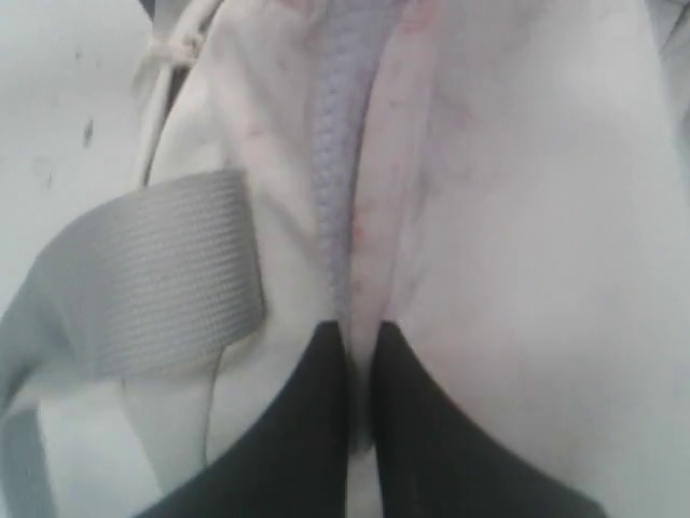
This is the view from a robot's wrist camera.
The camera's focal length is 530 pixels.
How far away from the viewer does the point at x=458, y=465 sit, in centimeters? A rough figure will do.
Approximately 7 cm.
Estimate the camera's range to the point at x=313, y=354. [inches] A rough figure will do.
That's 4 in.
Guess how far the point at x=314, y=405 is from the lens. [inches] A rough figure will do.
Its depth is about 3 in.
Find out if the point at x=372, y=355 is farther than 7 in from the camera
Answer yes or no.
no
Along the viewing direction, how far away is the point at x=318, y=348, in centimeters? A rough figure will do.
Looks like 11 cm.
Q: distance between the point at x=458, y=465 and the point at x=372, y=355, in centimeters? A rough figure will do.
~4 cm
